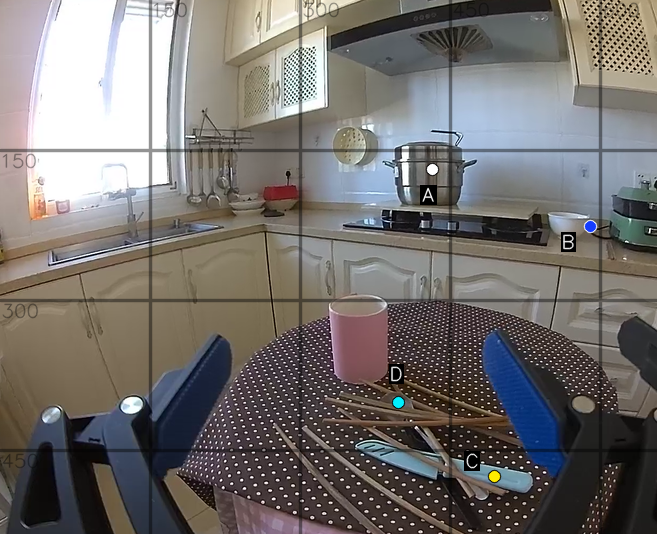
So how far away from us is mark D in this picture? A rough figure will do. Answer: approx. 15in
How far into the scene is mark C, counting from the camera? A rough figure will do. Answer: approx. 9in
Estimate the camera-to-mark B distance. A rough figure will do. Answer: approx. 40in
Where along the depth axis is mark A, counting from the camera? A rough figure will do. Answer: approx. 45in
